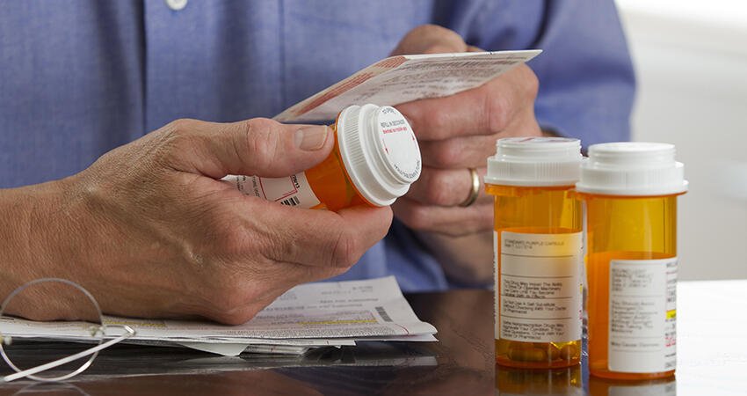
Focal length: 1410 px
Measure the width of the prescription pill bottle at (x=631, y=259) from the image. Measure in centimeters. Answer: 3.2 centimeters
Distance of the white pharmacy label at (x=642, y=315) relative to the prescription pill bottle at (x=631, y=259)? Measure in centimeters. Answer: 2.1 centimeters
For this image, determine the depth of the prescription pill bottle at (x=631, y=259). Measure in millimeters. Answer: 502 millimeters
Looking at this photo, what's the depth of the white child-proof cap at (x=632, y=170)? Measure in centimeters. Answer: 49.0 centimeters
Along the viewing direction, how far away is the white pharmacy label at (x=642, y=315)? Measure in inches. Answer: 19.5 inches
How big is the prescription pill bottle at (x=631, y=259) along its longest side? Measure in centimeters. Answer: 8.4 centimeters
